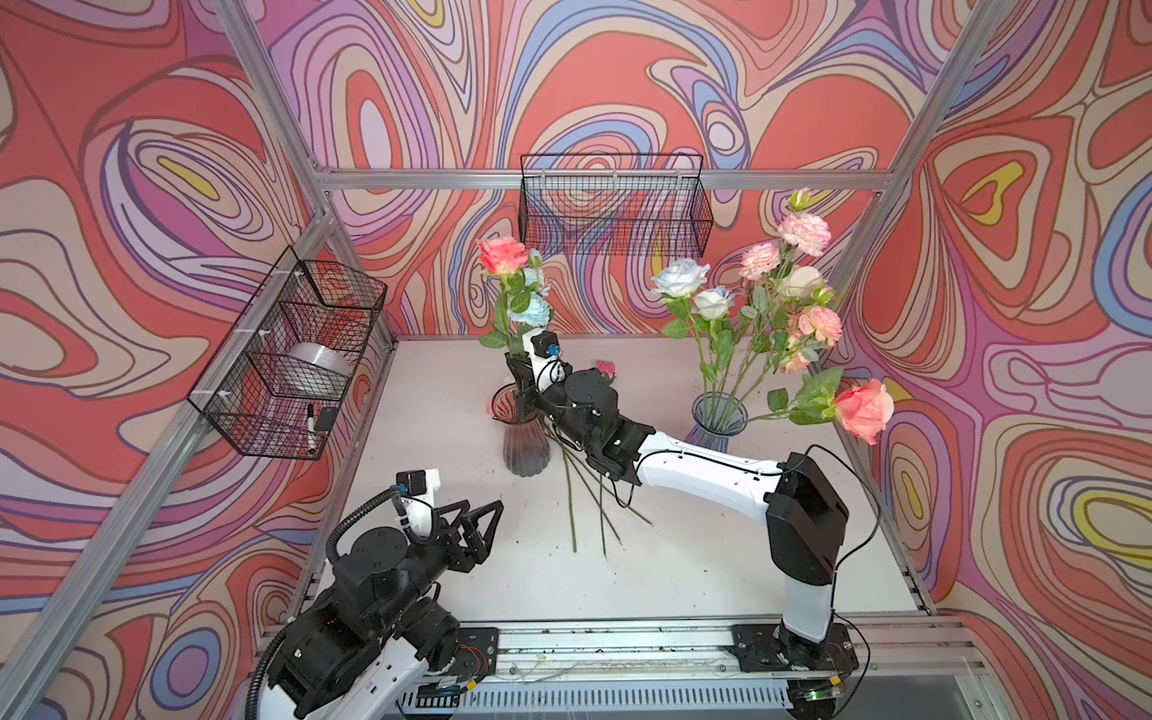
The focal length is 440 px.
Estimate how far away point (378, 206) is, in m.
0.975
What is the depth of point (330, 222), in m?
0.953
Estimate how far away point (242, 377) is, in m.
0.682
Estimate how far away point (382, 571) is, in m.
0.453
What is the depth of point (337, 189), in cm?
92.5
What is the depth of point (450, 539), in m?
0.555
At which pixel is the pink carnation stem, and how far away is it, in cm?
(769, 263), 69.9 cm
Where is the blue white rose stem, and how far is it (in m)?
(710, 306), 0.744 m
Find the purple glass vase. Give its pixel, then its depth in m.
(717, 415), 0.845 m
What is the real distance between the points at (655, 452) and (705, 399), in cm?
30.2
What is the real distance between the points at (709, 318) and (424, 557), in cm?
57.6
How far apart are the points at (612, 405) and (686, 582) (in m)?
0.455
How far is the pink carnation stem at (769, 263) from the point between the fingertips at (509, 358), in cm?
44.7
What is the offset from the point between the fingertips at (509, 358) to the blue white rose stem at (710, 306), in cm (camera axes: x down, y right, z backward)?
-8.7, 34.0, -0.3
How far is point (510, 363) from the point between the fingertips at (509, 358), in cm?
1.8
